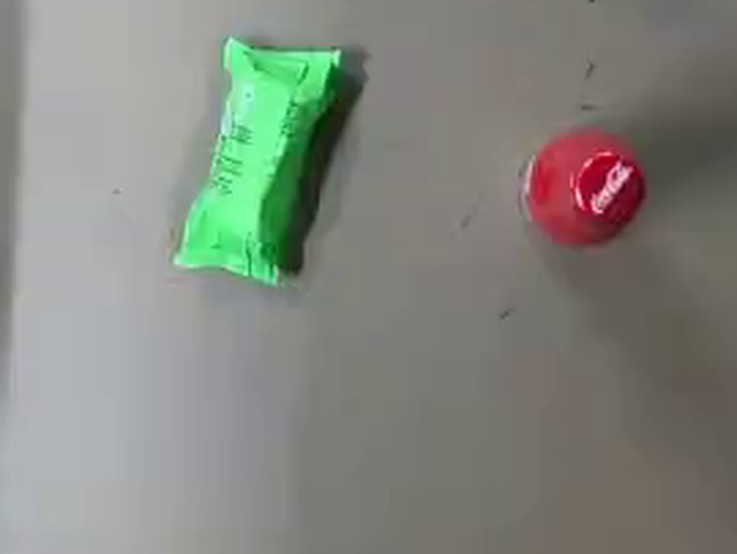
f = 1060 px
Measured from the camera, the spot at (528,525) is 59 cm away.
The spot at (260,96) and the green snack at (257,156) sit about 3 cm from each other.
The real-world distance between the spot at (58,115) and the spot at (345,146) is approximately 16 cm.
Looking through the camera, the green snack at (257,156) is about 55 cm away.
The camera sees the spot at (260,96) at a depth of 55 cm.
